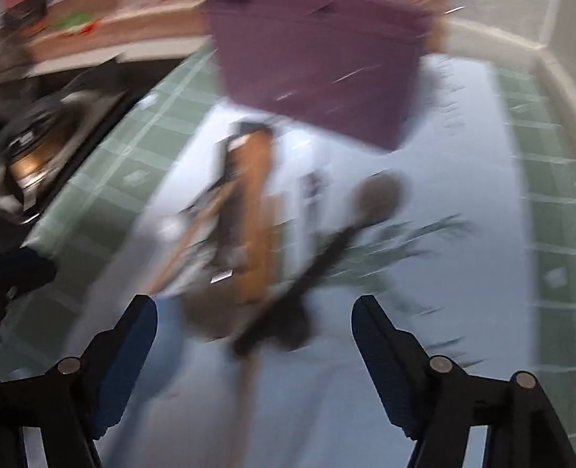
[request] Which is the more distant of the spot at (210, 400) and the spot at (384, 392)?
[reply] the spot at (210, 400)
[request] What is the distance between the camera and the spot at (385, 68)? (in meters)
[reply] 0.19 m
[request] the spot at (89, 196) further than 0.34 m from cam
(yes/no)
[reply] no
